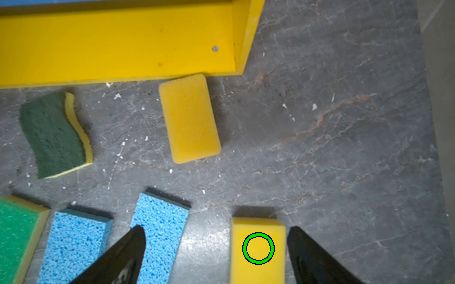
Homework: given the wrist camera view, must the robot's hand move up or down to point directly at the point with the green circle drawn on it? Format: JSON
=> {"result": "down"}
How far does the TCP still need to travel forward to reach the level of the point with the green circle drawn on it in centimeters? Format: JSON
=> {"result_cm": 6.9}
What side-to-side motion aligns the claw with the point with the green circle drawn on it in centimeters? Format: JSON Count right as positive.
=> {"right_cm": 5.1}
